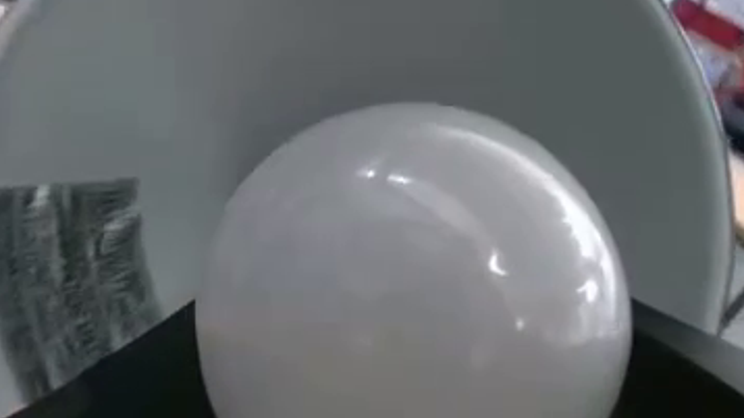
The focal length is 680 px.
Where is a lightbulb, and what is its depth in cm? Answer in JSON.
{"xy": [410, 312], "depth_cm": 7.4}
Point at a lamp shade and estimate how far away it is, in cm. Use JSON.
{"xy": [90, 96], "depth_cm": 12.1}
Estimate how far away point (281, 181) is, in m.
0.081
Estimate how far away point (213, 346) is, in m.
0.078
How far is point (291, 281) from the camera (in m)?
0.075
